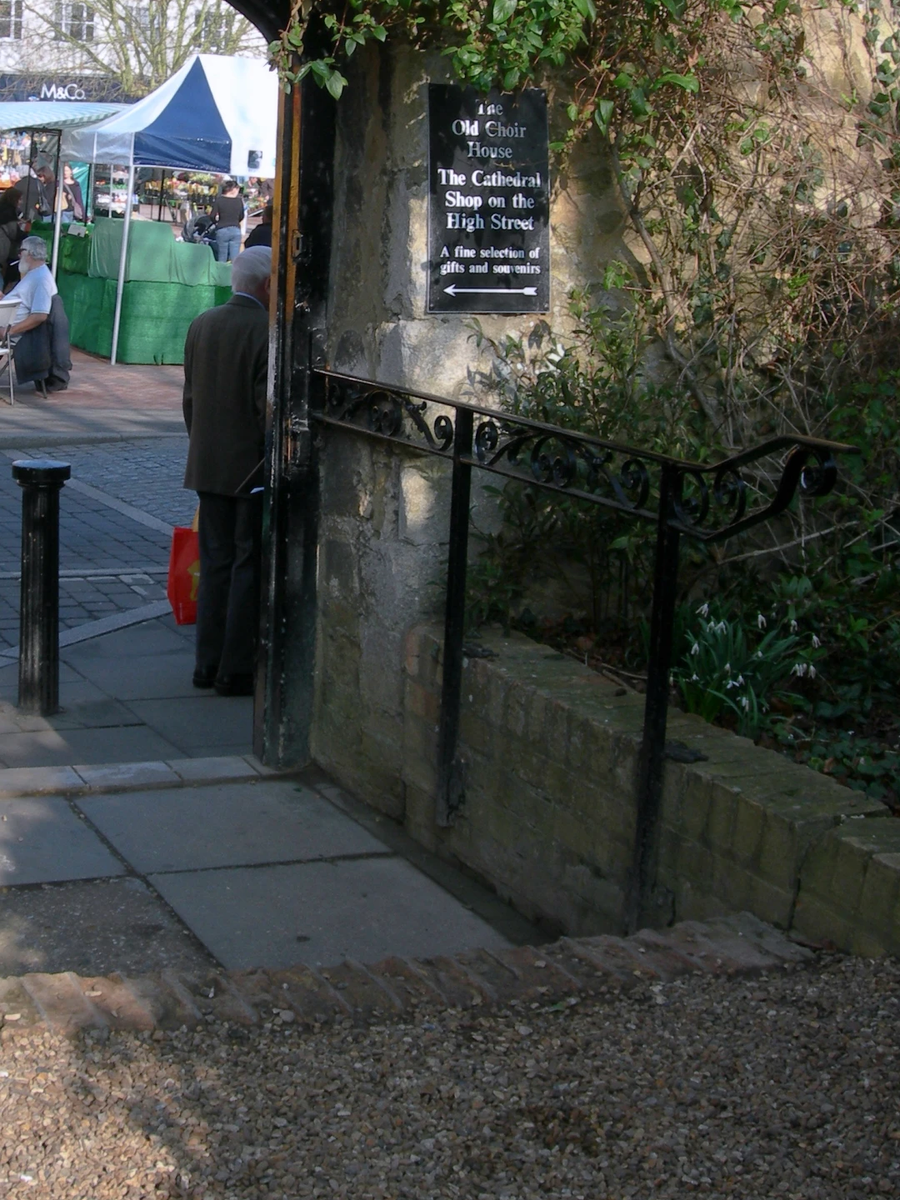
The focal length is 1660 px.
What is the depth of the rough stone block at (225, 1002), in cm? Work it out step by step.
Opposite edges: (207, 976), (245, 1024)
Physical span ~ 12.2 cm
Span in pixels = sqrt((245 - 207)**2 + (1024 - 976)**2) = 61 px
Depth = focal length * physical span / span in pixels = 1660 * 12.2 / 61 = 332.0 cm
